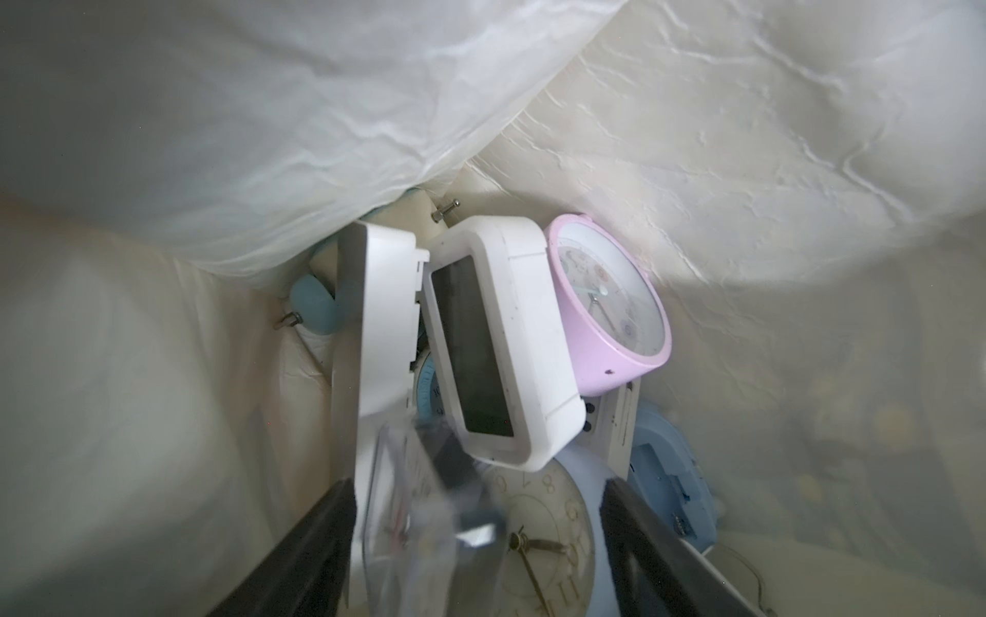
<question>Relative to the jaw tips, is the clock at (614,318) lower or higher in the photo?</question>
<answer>higher</answer>
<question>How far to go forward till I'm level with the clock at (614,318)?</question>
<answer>~0.083 m</answer>
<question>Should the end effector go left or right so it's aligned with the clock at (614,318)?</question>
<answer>right</answer>
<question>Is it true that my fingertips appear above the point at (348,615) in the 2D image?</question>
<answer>yes</answer>
